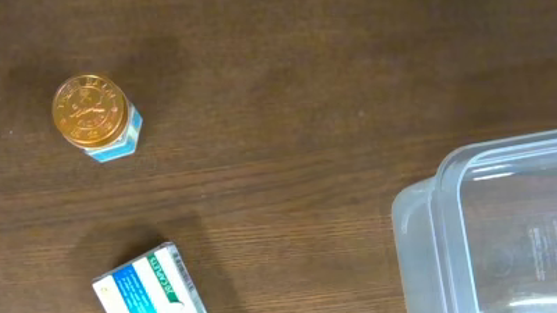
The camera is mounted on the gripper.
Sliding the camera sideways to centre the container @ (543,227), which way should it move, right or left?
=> Right.
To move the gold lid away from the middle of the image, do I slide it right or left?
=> Left.
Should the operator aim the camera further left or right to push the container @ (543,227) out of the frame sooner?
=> Left.
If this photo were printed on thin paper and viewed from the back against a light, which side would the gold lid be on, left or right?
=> Right.
